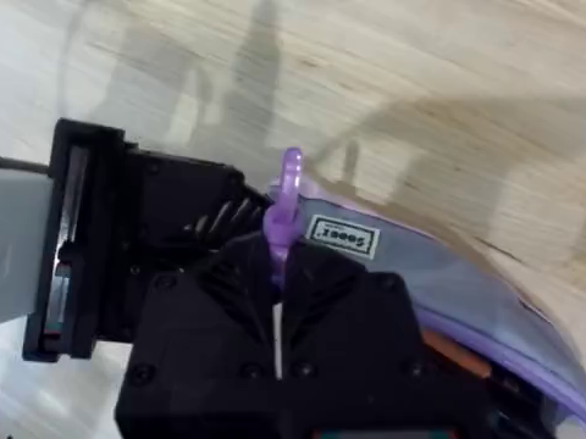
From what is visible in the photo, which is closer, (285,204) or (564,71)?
(285,204)

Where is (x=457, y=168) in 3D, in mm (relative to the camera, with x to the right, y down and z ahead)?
(105, -33, 292)

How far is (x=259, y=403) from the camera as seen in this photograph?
0.101 metres

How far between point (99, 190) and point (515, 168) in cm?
24.3

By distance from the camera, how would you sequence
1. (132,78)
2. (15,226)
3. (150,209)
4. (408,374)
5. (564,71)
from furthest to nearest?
(132,78) → (564,71) → (150,209) → (15,226) → (408,374)

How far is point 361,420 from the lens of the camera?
0.326 ft

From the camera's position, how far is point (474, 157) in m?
0.289

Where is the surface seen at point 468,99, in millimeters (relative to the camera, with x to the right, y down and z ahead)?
(110, -76, 286)

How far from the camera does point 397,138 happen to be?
0.298 meters

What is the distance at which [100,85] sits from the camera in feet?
1.128

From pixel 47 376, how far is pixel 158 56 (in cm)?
29.5

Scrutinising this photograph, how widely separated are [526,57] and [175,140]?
24.1 cm

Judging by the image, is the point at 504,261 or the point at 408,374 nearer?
the point at 408,374

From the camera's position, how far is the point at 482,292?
0.232m

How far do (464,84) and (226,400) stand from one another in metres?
0.255

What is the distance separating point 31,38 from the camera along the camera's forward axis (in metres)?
0.353

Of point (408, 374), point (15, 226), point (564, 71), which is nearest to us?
point (408, 374)

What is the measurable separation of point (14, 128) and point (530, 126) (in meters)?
0.392

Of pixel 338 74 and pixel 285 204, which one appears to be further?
pixel 338 74

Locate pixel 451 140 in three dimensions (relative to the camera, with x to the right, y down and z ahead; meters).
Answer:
(0.101, -0.051, 0.291)

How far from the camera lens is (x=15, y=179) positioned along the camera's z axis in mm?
151

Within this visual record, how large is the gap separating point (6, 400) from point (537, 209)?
0.469 metres

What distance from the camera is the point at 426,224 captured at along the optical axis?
0.301m
